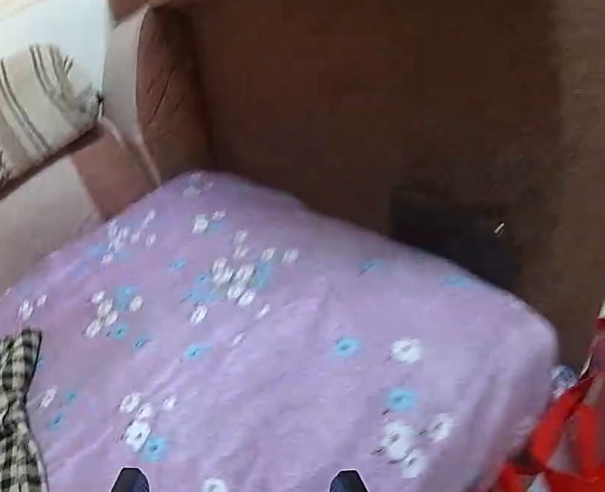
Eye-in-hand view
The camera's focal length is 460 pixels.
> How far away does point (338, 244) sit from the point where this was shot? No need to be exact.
51 cm
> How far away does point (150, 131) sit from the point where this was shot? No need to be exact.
83 cm
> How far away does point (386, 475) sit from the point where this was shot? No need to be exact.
27 cm
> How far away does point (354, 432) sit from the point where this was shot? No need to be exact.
29 cm
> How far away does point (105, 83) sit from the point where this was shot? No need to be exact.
89 cm
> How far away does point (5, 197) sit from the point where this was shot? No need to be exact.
72 cm
